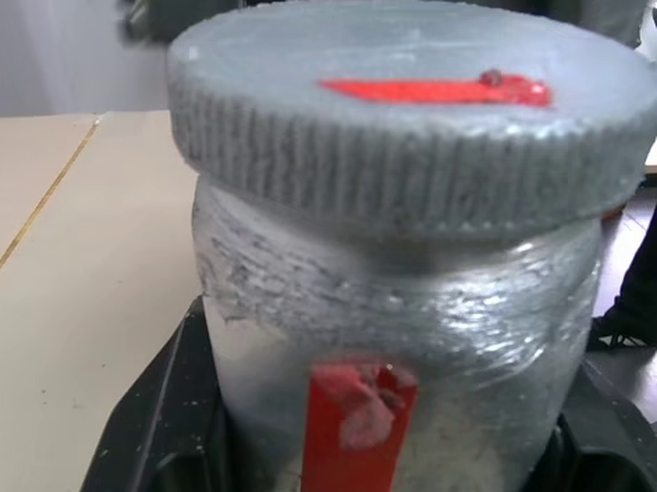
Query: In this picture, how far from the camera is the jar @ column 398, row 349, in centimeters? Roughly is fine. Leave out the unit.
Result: 5
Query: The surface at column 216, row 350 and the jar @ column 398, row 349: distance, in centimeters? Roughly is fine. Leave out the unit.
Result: 2
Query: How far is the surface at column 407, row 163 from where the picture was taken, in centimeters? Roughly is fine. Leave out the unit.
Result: 5
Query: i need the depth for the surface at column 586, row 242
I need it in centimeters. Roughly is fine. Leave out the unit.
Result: 6
